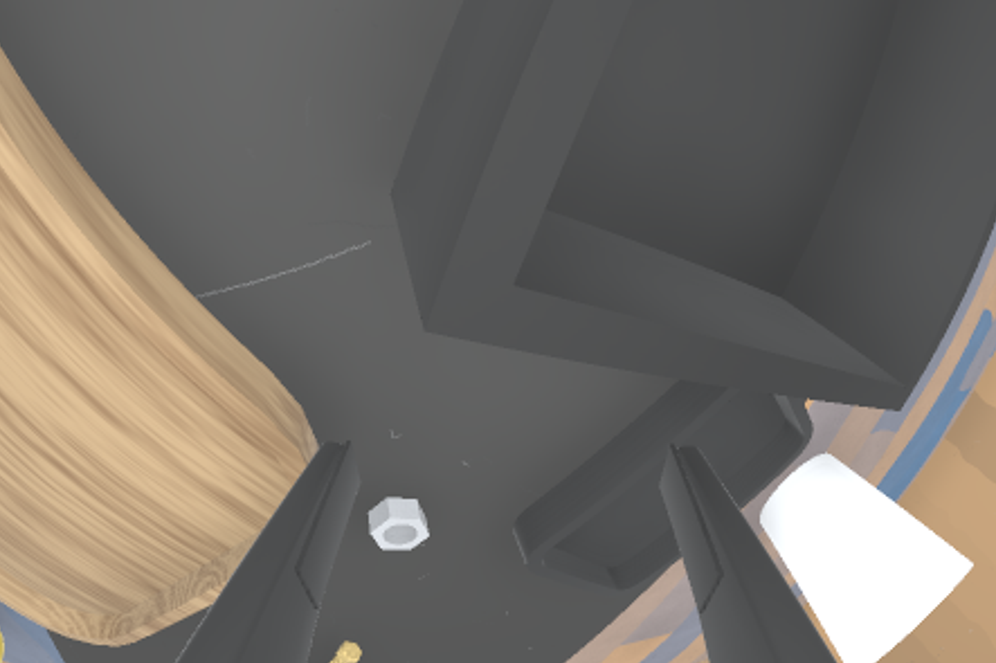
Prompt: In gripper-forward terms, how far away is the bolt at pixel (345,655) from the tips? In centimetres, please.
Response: 1 cm forward.

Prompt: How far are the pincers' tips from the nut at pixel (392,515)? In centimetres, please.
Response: My estimate: 5 cm.

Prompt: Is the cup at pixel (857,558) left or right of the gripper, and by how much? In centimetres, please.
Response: Looks like 15 cm right.

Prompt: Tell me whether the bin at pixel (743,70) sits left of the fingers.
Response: No

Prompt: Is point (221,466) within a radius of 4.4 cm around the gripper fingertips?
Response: No

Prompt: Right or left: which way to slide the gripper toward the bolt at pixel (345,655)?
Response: I'd say left.

